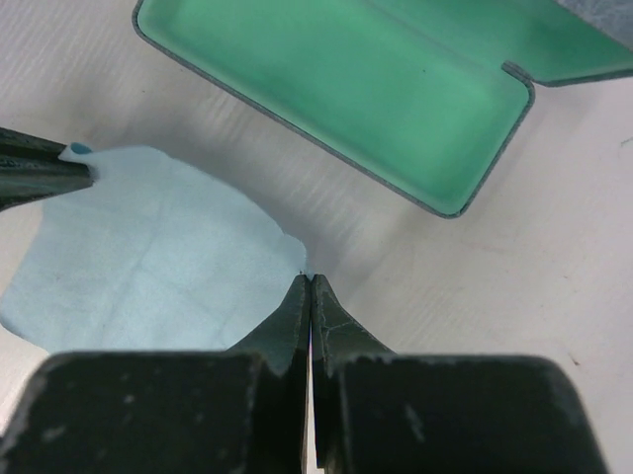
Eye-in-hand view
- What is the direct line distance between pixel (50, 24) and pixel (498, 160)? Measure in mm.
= 212
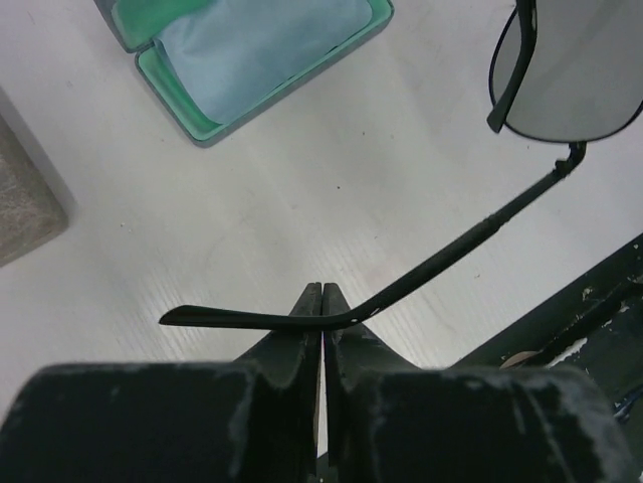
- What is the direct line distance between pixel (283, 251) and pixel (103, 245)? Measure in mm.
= 109
